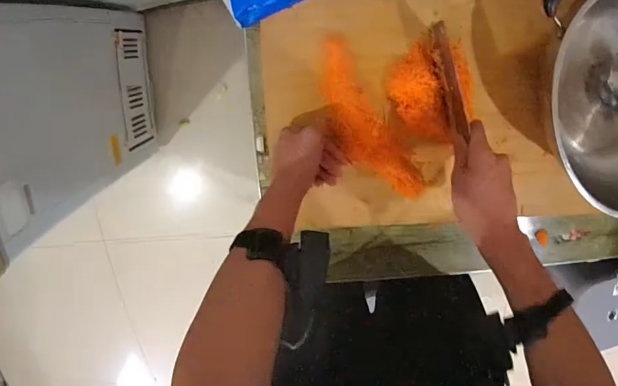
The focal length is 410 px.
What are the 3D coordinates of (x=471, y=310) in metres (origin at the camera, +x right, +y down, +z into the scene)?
(0.279, 0.203, 0.653)

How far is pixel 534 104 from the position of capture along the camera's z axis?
0.53m

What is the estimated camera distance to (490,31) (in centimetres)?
50.7

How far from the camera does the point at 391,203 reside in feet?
1.96

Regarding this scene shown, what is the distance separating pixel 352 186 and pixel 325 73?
163 mm

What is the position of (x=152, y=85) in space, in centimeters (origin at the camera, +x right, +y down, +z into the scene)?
(-52.6, -35.8, 127.4)

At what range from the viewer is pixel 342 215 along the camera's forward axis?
605mm

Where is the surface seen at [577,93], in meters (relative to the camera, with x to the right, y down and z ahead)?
(0.394, -0.159, 0.512)

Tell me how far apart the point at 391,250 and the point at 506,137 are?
9.95 inches

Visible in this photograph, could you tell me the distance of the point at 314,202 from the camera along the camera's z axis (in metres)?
0.60

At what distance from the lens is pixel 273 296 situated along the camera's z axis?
1.187ft

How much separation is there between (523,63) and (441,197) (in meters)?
0.24

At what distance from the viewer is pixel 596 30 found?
468 mm

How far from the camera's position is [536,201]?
0.59m

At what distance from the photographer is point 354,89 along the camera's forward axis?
21.16 inches

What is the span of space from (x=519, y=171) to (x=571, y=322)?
0.28 m
